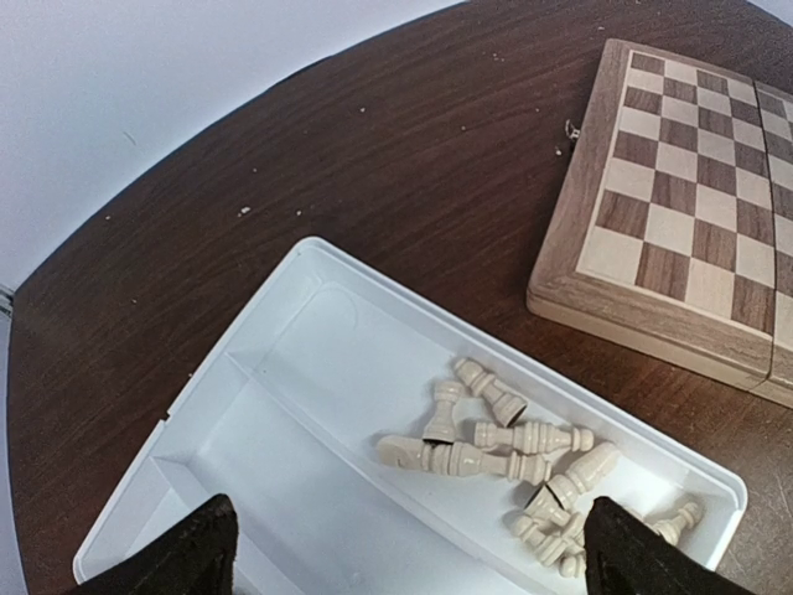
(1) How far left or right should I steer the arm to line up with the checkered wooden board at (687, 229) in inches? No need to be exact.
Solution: Lining my fingers up with the checkered wooden board at (687, 229) takes a sideways move of 6 in to the right.
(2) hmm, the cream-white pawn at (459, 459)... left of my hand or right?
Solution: The cream-white pawn at (459, 459) is positioned to the gripper's right.
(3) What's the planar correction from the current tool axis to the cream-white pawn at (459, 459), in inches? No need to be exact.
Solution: The alignment correction needed for the cream-white pawn at (459, 459) in the end effector's frame is 1 in to the right and 2 in down.
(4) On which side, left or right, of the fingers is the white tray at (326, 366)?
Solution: To center on the white tray, the arm must translate left.
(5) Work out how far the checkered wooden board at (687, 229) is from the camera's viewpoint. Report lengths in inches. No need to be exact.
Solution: The camera is separated from the checkered wooden board at (687, 229) by 8 in.
